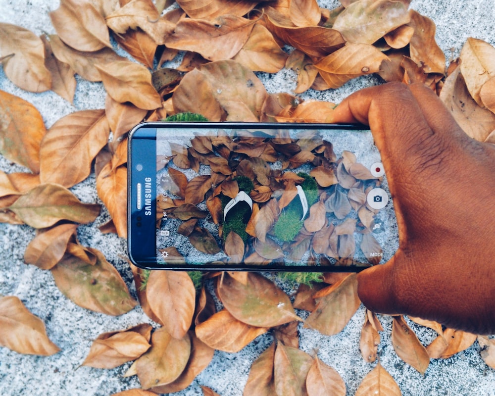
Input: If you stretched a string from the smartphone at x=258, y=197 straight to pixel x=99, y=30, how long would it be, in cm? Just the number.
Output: 12.4
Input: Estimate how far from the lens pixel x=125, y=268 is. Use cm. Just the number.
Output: 28.8
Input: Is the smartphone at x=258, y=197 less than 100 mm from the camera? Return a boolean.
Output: False
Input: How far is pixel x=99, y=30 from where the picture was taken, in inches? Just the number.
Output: 11.1
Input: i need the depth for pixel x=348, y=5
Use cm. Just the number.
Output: 28.7
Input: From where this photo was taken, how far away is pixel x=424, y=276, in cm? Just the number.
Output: 22.1
